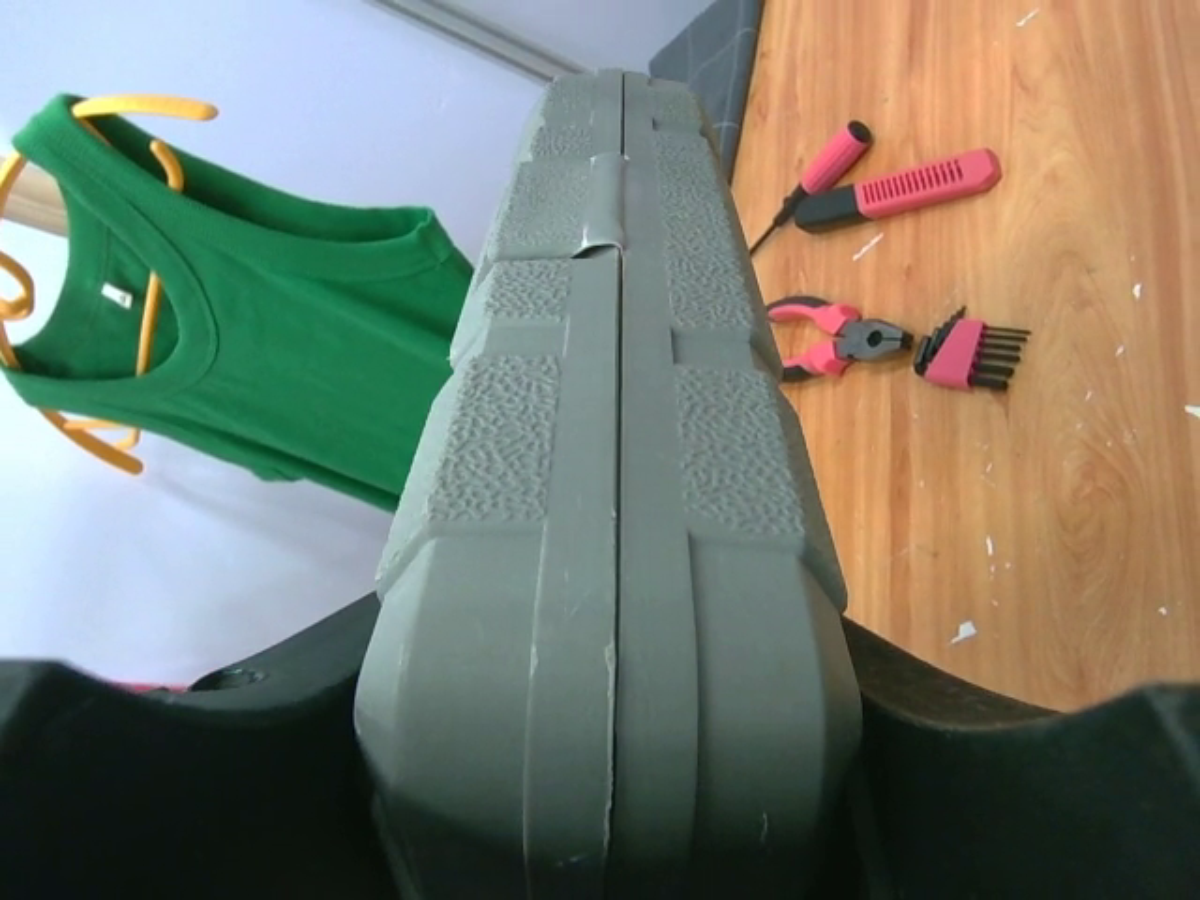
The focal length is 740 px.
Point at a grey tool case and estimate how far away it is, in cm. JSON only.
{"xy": [619, 473], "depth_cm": 8.0}
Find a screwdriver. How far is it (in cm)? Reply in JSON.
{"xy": [848, 145], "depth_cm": 48.6}
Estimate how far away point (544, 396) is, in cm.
8.8
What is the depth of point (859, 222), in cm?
47.9
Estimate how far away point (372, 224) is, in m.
0.436
